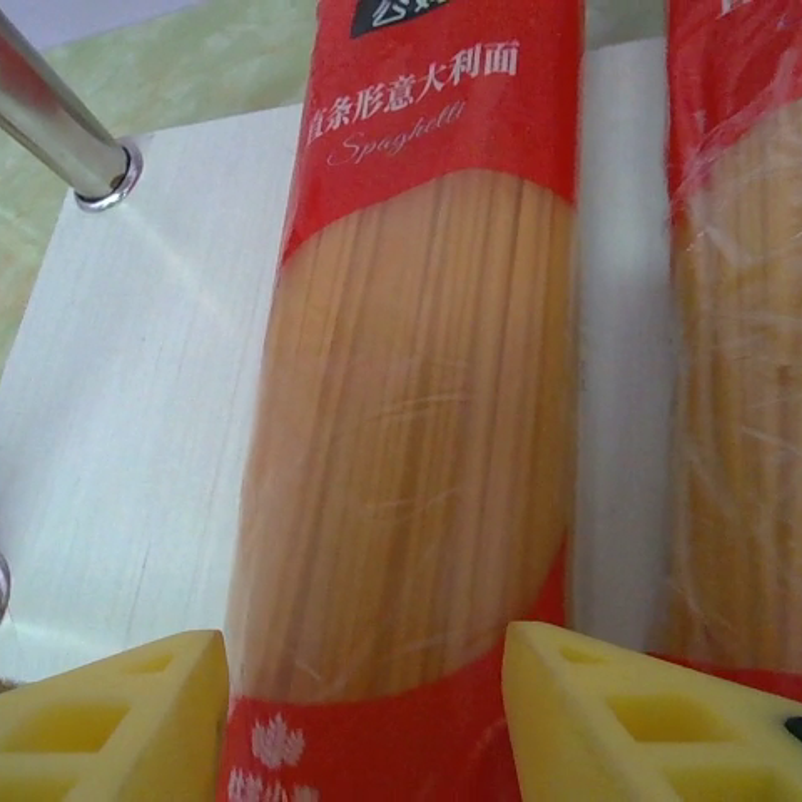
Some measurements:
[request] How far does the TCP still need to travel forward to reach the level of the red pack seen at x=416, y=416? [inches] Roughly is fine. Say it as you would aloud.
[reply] two inches
